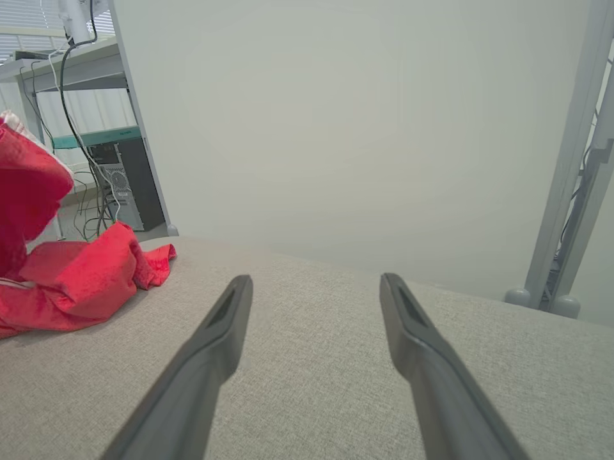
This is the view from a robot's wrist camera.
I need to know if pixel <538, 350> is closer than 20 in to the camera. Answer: yes
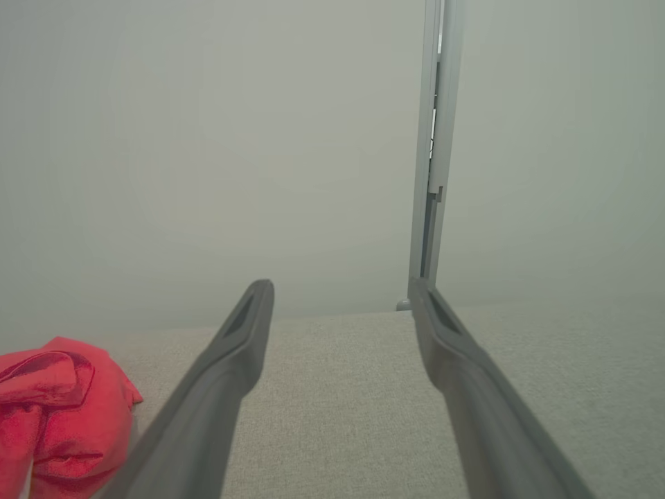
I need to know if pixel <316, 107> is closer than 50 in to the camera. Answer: yes
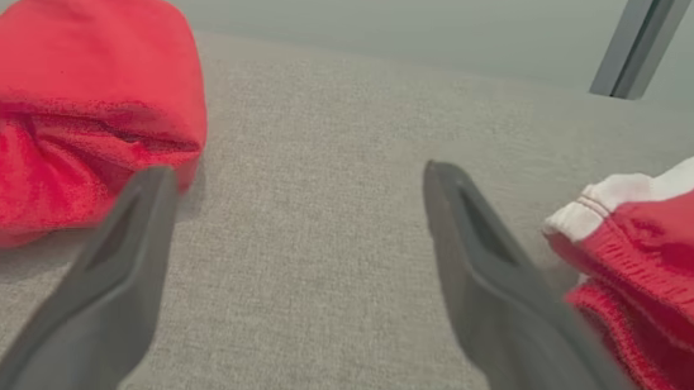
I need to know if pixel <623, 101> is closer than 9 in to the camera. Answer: no
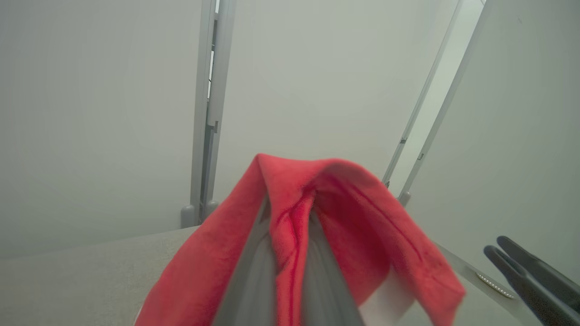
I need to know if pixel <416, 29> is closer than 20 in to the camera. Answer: no
